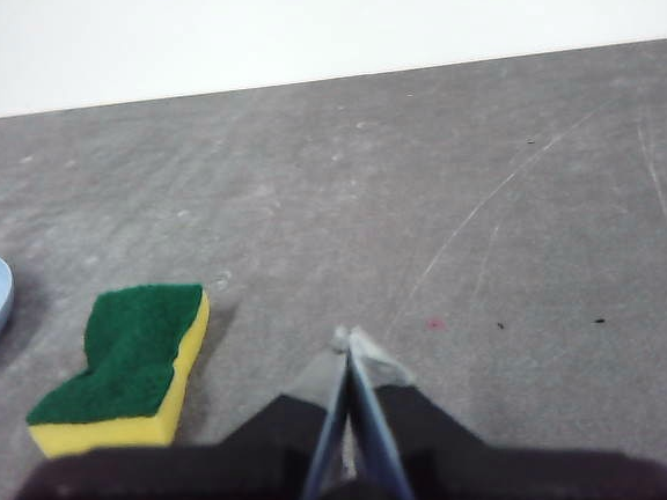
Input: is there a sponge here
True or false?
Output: true
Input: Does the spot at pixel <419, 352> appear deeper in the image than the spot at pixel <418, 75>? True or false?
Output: false
